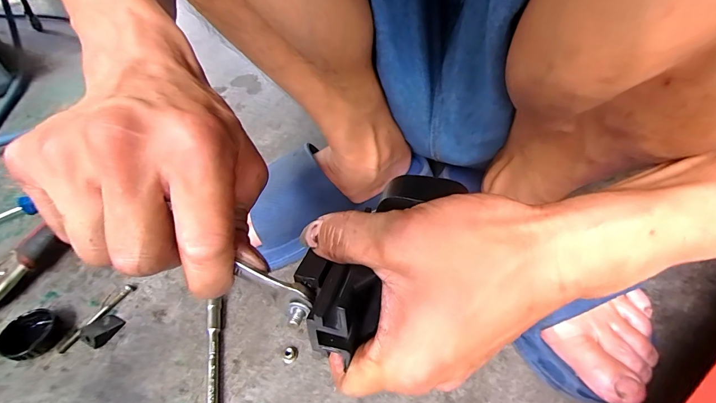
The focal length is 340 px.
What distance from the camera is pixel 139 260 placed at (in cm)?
13.9

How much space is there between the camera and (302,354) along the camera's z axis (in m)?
0.310

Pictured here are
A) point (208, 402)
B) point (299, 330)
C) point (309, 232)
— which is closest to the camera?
point (309, 232)

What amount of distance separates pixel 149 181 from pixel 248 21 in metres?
0.127

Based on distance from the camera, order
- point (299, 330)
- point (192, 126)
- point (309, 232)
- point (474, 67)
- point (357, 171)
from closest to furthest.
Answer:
point (192, 126)
point (309, 232)
point (474, 67)
point (299, 330)
point (357, 171)

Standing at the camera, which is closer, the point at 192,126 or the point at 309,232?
the point at 192,126

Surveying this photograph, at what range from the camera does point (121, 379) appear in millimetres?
306

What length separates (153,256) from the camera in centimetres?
14.2

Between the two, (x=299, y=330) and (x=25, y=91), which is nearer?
(x=299, y=330)

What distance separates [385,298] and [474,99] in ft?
0.571

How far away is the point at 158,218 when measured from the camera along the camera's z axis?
0.143m

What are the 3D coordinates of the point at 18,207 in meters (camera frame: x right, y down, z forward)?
(-0.439, 0.008, 0.453)

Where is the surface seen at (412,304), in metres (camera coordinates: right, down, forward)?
(0.022, 0.042, 0.138)

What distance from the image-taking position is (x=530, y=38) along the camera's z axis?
14.0 cm

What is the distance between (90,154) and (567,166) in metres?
0.253

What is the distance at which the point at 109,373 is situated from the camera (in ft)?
1.021

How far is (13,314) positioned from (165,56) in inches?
13.93

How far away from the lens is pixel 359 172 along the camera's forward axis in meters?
0.358

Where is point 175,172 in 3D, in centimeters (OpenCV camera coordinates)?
(-7.2, -1.1, 13.8)

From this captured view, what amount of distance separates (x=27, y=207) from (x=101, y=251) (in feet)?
1.475

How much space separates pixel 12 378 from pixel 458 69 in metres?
0.461

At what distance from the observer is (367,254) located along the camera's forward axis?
0.144 meters

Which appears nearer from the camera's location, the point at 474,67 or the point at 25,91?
the point at 474,67
